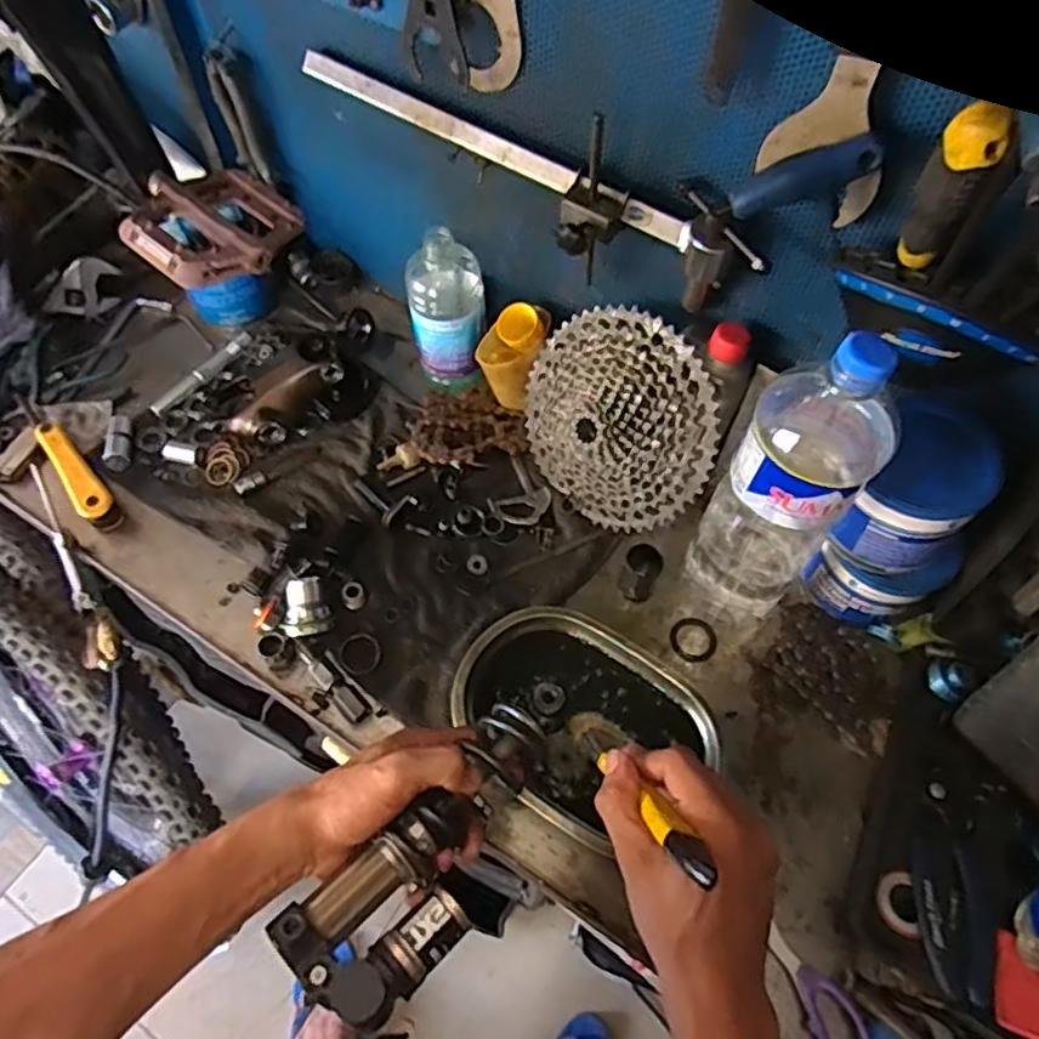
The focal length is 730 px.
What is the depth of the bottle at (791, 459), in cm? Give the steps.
Endpoints: (889, 344), (698, 588)
True size ≈ 23.1 cm
Size in pixels = √((889 − 698)² + (588 − 344)²) = 310 px
Distance from the camera = focal length × true size / size in pixels = 730 × 23.1 / 310 = 54.4 cm
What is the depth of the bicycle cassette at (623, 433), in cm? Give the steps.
Endpoints: (624, 306), (624, 533)
True size ≈ 20.1 cm
Size in pixels = 533 − 306 = 227 px
Distance from the camera = focal length × true size / size in pixels = 730 × 20.1 / 227 = 64.6 cm
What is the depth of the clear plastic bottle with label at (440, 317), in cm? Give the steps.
Endpoints: (436, 226), (458, 388)
True size ≈ 16.4 cm
Size in pixels = √((458 − 436)² + (388 − 226)²) = 163 px
Distance from the camera = focal length × true size / size in pixels = 730 × 16.4 / 163 = 73.4 cm
